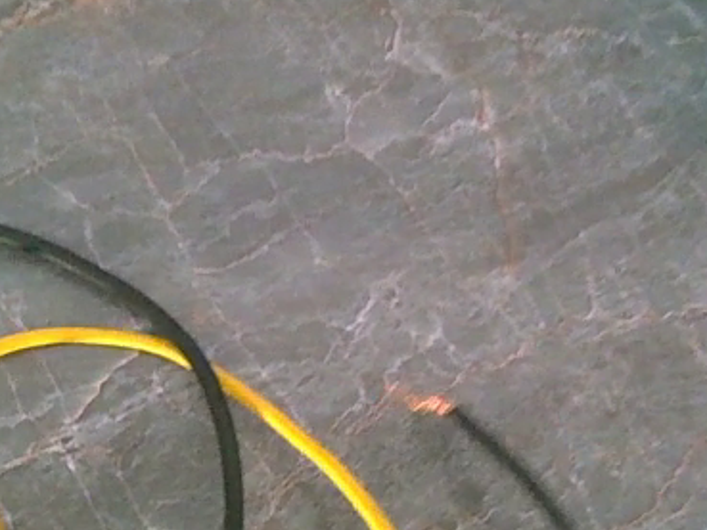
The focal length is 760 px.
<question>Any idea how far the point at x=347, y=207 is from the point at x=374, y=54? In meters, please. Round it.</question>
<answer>0.04 m</answer>
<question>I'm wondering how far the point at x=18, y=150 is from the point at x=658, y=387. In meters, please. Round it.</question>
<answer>0.14 m</answer>
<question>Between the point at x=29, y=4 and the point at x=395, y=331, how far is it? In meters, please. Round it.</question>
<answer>0.09 m</answer>
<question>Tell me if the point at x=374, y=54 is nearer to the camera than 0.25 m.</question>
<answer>Yep</answer>
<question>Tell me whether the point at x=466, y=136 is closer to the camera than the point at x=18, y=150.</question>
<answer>Nope</answer>
